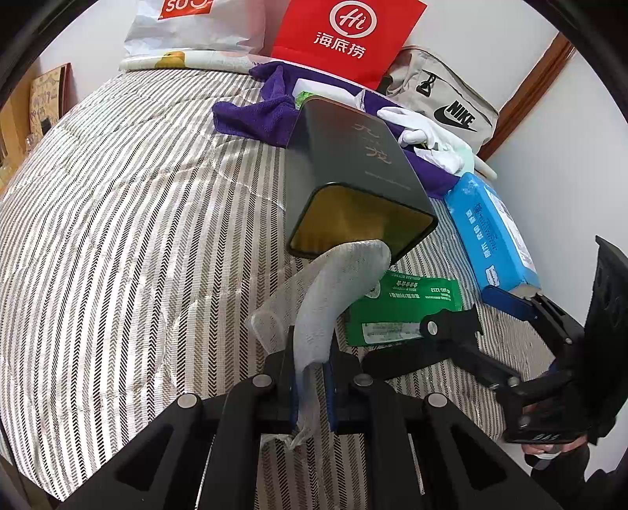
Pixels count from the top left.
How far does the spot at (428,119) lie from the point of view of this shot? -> About 0.28 metres
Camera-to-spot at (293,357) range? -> About 0.09 metres
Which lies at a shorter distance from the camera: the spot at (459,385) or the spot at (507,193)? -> The spot at (459,385)
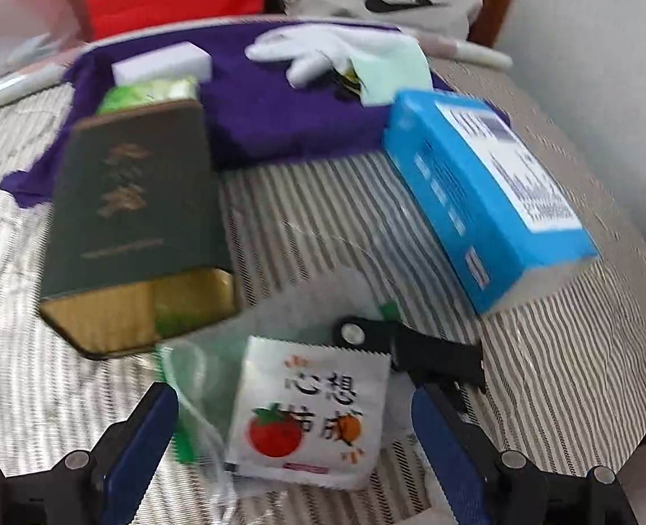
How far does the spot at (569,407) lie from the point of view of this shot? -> About 0.18 metres
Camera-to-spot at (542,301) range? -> About 0.22 metres
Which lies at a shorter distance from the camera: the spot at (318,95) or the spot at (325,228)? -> The spot at (325,228)
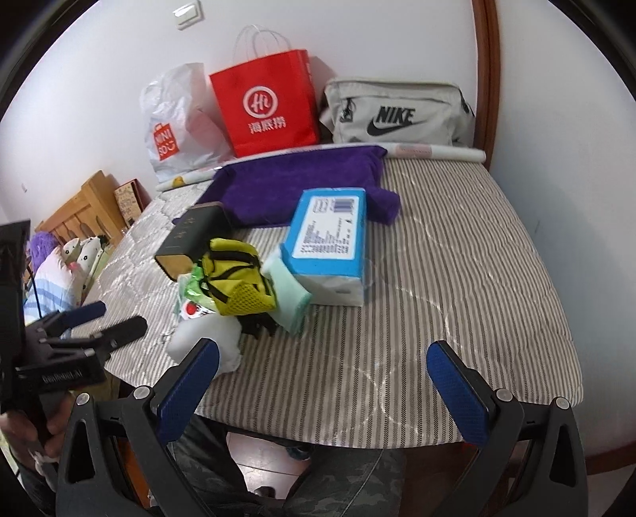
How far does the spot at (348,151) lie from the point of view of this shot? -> About 0.48 metres
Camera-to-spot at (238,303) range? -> About 0.23 metres
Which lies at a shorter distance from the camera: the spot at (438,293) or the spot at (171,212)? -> The spot at (438,293)
